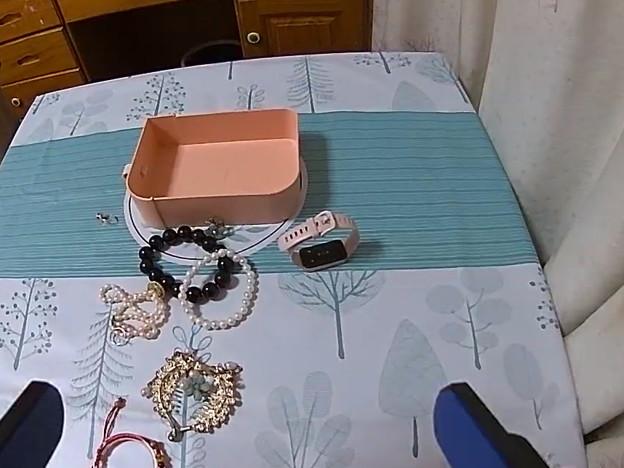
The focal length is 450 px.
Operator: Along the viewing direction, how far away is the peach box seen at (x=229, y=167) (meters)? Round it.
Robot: 0.50m
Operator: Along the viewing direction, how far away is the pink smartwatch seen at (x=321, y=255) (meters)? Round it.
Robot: 0.41m
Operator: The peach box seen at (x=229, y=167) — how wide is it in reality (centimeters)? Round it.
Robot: 19cm
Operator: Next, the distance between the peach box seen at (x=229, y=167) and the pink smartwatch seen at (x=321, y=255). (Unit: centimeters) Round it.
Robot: 16cm
